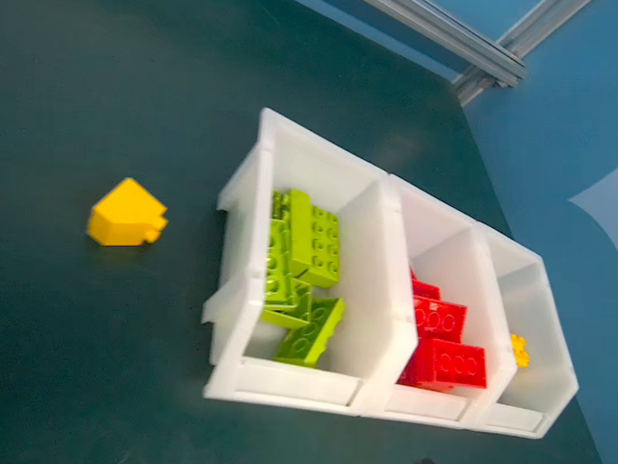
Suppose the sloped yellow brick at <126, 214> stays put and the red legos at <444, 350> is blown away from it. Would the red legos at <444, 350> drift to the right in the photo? yes
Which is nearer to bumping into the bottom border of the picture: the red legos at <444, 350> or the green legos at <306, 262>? the red legos
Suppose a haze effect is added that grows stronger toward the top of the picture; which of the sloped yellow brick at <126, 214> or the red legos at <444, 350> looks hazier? the sloped yellow brick
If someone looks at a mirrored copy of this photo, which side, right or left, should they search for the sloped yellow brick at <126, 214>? right
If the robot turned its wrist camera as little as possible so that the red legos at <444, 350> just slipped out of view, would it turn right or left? left
